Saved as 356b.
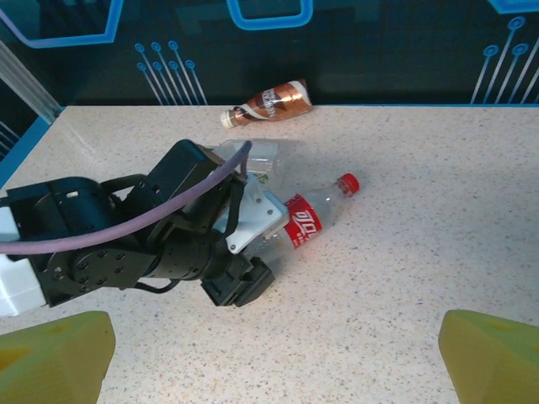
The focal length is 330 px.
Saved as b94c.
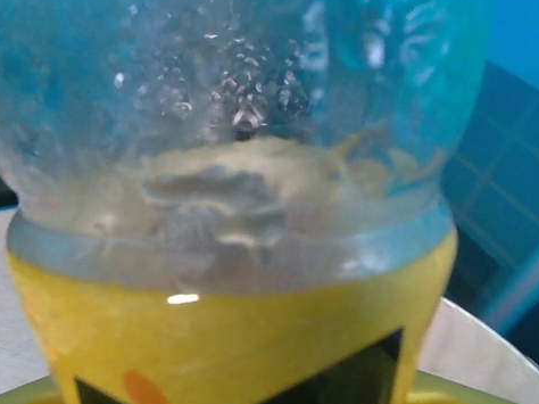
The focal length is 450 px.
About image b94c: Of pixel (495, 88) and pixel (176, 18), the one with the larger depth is pixel (495, 88).
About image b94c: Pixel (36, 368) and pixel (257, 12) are 54.1 centimetres apart.
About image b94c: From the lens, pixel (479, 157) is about 31.6 centimetres away.
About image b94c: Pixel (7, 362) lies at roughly 48.1 centimetres from the camera.
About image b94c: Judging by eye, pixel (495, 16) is 28.6 centimetres from the camera.
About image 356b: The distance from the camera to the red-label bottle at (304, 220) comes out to 42.4 centimetres.
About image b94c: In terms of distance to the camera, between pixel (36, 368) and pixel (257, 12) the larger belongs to pixel (36, 368).
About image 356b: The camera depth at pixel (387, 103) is 59.6 centimetres.
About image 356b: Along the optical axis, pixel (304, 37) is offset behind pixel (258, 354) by 13.5 centimetres.
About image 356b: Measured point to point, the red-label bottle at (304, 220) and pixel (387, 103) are 31.5 centimetres apart.
